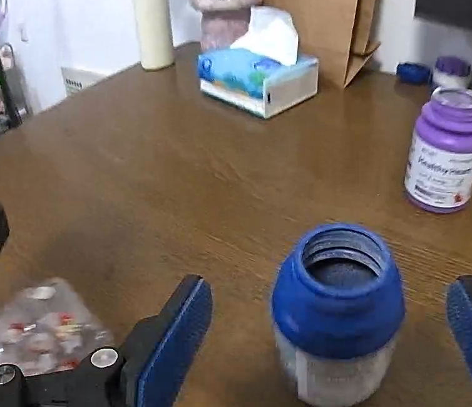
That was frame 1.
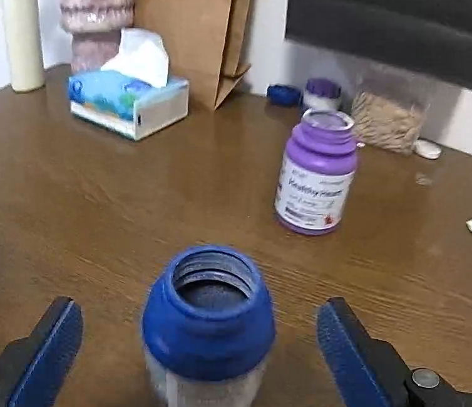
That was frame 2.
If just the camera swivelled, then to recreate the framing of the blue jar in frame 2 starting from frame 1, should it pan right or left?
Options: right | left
right
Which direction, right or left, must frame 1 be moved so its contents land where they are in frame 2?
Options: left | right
left
